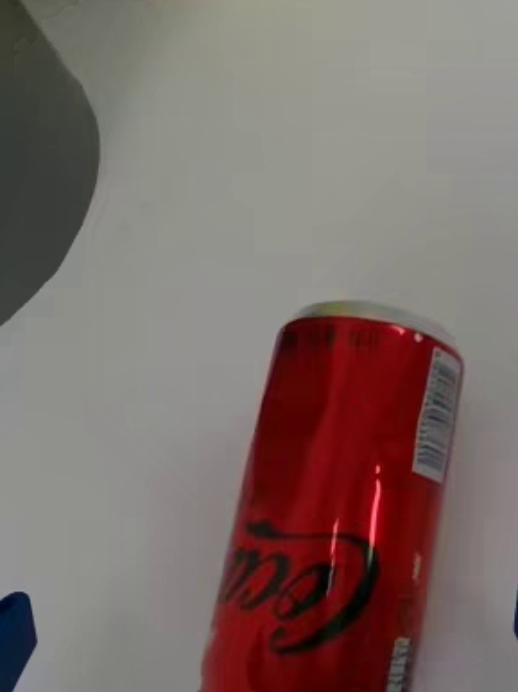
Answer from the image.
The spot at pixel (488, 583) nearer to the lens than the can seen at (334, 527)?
No

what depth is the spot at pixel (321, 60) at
28.2 centimetres

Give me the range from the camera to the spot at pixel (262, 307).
24.9 centimetres

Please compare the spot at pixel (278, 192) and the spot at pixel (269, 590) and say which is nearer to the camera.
The spot at pixel (269, 590)

